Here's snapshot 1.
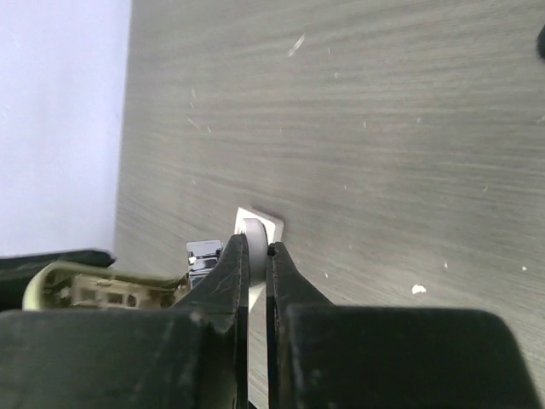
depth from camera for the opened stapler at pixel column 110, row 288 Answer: about 16 cm
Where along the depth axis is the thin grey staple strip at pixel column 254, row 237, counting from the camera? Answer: about 14 cm
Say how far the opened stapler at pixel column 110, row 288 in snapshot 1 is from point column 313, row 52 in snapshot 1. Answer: about 27 cm
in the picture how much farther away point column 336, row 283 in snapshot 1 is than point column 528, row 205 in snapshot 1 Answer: about 10 cm
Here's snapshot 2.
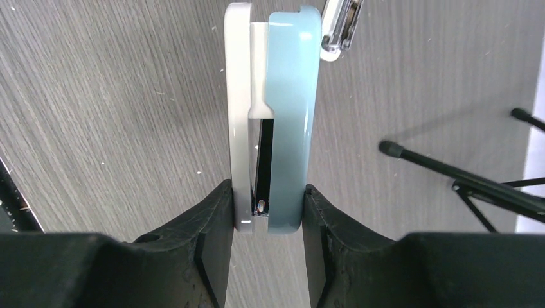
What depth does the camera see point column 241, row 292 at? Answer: about 32 cm
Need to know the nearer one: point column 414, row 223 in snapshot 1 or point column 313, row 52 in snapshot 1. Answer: point column 414, row 223 in snapshot 1
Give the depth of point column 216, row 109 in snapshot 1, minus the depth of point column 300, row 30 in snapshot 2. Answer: 35 cm
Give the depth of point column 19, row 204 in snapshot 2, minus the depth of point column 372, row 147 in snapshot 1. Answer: -8 cm
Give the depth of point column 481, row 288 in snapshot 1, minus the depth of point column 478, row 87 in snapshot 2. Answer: -17 cm
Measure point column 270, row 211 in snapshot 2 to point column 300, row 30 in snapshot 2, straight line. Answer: about 7 cm
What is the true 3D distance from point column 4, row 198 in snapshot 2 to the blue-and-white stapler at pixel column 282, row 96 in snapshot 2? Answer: about 23 cm
